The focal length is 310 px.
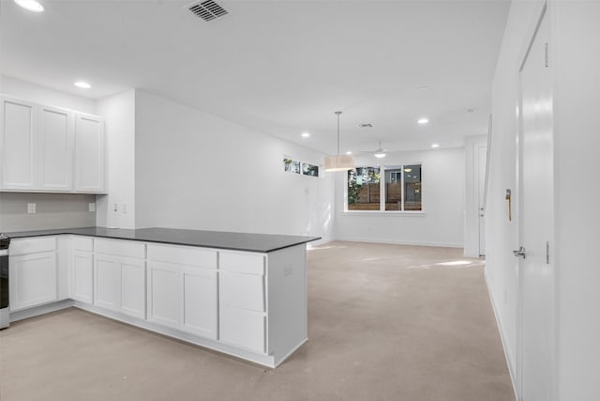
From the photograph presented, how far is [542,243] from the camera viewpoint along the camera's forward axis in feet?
4.57

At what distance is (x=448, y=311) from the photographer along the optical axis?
3.61 metres

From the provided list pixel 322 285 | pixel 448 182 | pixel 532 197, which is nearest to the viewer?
pixel 532 197

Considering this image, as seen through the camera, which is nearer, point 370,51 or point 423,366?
point 423,366

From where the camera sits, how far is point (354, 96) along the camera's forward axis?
433 cm

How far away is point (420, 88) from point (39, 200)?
5008 mm

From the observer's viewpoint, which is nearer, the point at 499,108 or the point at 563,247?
the point at 563,247

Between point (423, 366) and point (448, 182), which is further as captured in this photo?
point (448, 182)

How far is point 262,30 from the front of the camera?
270cm

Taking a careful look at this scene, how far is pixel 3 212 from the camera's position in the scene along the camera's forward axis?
11.7ft

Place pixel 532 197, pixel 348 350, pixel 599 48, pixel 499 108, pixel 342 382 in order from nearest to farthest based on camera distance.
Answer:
pixel 599 48 < pixel 532 197 < pixel 342 382 < pixel 348 350 < pixel 499 108

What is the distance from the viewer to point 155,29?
2689 millimetres

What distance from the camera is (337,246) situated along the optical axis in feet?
28.7

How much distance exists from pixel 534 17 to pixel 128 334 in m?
3.81

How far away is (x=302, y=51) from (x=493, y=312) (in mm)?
3532

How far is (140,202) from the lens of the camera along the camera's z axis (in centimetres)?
401

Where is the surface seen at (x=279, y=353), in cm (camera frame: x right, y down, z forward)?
(-16, 121, 246)

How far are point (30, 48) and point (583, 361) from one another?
14.7ft

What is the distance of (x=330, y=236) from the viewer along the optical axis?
32.1 feet

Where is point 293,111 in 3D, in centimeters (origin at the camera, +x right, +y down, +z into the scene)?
(-10, -144, 504)

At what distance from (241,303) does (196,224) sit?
8.71 feet

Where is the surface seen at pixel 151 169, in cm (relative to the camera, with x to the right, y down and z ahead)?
(-198, -41, 416)

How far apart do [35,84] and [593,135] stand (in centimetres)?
520
